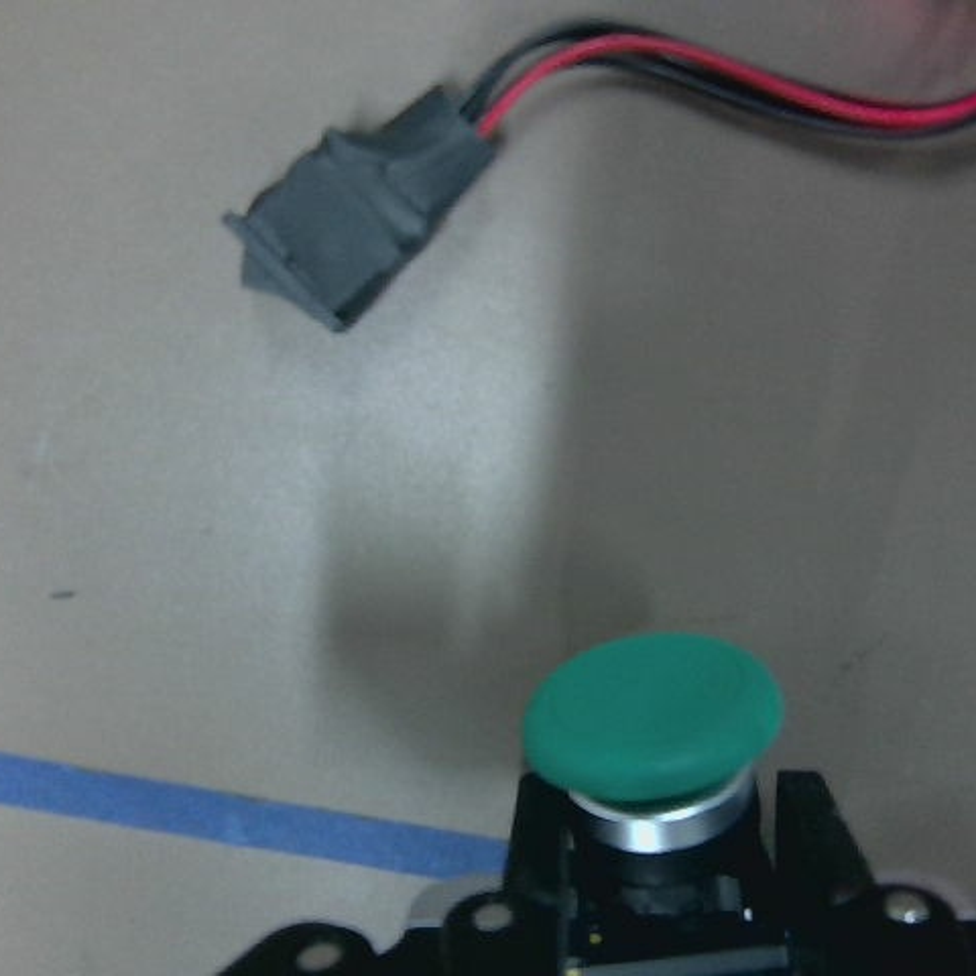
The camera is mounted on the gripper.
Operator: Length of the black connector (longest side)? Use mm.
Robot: 37
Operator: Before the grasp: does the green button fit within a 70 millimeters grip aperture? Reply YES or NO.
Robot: YES
